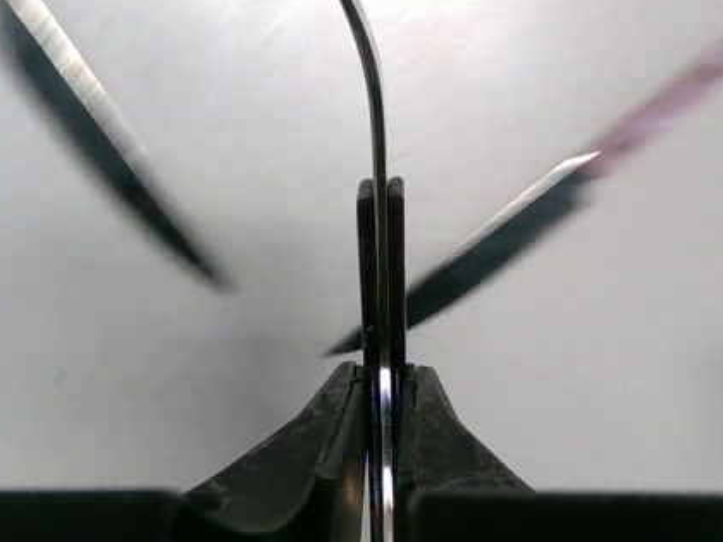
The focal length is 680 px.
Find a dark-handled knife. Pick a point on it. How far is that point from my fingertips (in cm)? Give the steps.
Where the fingertips would meet: at (387, 380), depth ≈ 14.9 cm
Dark-handled knife: at (33, 43), depth ≈ 21.4 cm
Forward = object depth - fingertip depth = 21.4 - 14.9 = 6.5 cm
Right of the fingertips ≈ -11.6 cm
Down from the fingertips ≈ -10.0 cm
Straight-line distance = √(forward² + right² + down²) = √(6.5² + (-11.6)² + (-10.0)²) = 16.6 cm
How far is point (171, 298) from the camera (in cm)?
24.2
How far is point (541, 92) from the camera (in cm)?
24.8
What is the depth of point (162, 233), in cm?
23.6
